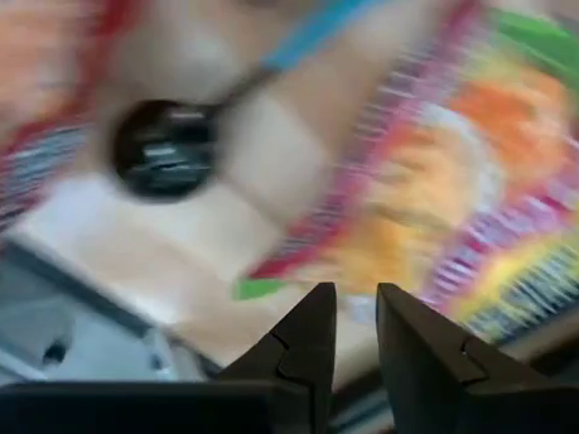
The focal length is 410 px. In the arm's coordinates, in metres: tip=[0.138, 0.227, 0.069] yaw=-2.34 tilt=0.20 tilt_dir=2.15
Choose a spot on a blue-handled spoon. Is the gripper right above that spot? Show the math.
Blue-handled spoon: pixel (173, 145)
Spot straight below the gripper: (351, 171)
Gap right in the image ≈ -0.073 m
Gap up in the image ≈ 0.014 m
Image right, in the arm's axes = (cos(yaw), sin(yaw)) = (cos(-2.34), sin(-2.34)) = (-0.696, -0.718)
Image up, in the arm's axes = (-sin(yaw), cos(yaw)) = (0.718, -0.696)
Move = gap right × image right + gap up × image up = -0.073 × (-0.696, -0.718) + 0.014 × (0.718, -0.696) = (0.061, 0.043) m
Goal = tip + move = (0.138, 0.227) + (0.061, 0.043) = (0.199, 0.270) m
Distance to move = √(0.061² + 0.043²) = 0.075 m
Lined up (within 0.02 m)? 0.075 ≥ 0.02, so no
